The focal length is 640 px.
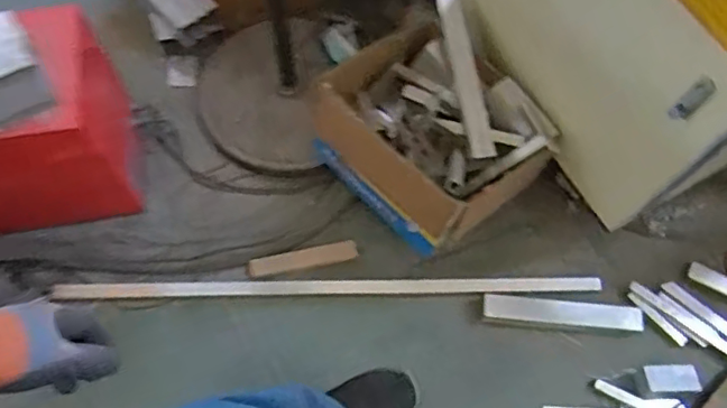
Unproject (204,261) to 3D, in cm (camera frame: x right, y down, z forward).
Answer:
(-31.0, 11.3, 124.1)

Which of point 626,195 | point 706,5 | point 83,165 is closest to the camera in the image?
point 706,5

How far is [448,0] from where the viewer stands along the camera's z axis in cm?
121.7

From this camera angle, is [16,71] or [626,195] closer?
[16,71]

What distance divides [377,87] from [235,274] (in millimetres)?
459

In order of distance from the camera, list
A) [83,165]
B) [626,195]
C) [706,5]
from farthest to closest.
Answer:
[83,165], [626,195], [706,5]

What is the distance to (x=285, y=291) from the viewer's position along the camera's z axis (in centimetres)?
121.7

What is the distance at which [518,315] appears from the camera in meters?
1.208

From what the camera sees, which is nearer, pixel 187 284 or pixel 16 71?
pixel 16 71

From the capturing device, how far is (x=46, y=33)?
0.967 m

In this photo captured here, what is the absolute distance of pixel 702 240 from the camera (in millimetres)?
1320

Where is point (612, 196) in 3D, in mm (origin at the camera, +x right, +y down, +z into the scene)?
(448, -13, 1146)

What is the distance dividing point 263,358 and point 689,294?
2.787 feet

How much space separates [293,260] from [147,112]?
1.472 feet

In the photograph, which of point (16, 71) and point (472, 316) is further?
point (472, 316)

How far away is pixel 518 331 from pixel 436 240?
241 mm

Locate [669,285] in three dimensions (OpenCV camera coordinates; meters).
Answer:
(0.612, 0.163, 1.273)

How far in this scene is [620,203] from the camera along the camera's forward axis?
3.723ft

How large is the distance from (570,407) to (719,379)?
297 mm

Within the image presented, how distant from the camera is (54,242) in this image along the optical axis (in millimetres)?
1234

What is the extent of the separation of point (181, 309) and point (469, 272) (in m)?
0.566

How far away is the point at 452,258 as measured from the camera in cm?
129.2

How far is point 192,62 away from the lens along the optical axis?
4.557ft
